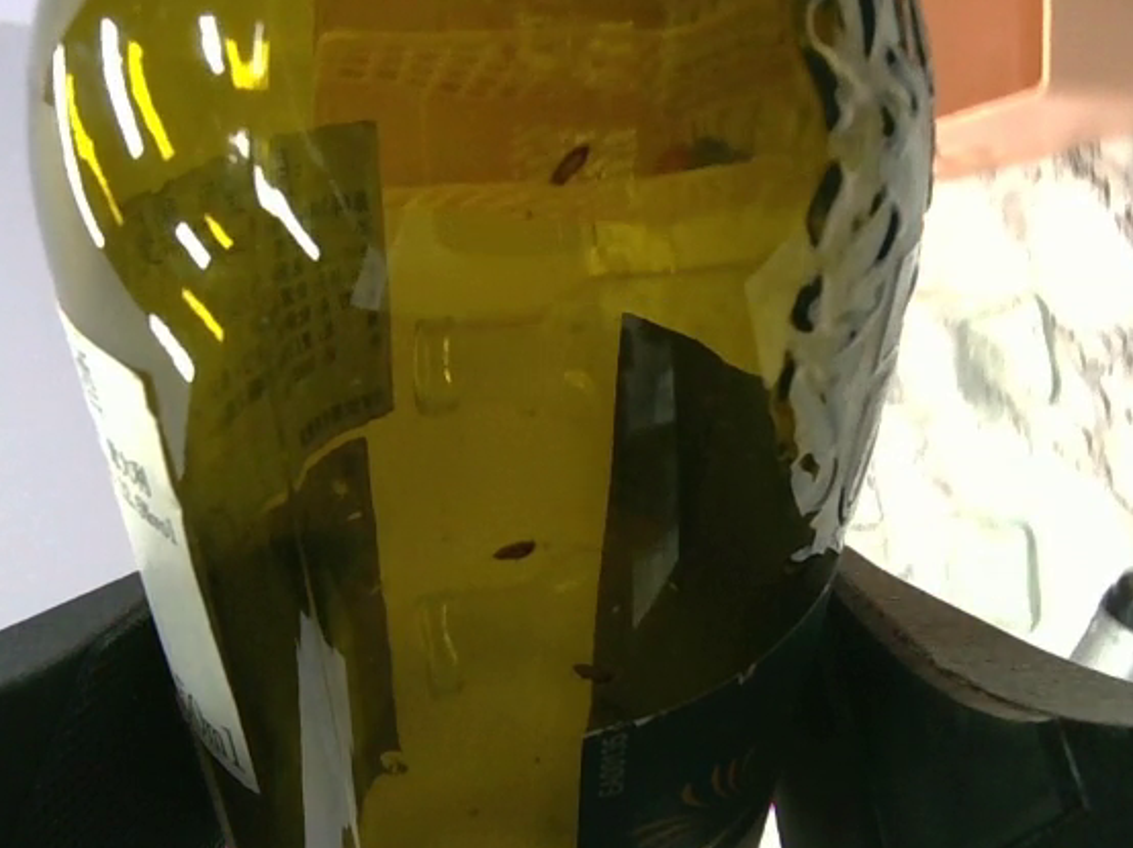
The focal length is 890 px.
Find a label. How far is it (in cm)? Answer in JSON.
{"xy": [117, 399], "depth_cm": 6.6}
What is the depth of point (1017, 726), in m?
0.062
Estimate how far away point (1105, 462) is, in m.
0.352
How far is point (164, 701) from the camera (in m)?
0.096
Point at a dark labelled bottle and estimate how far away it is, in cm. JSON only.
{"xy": [479, 160], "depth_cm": 6.1}
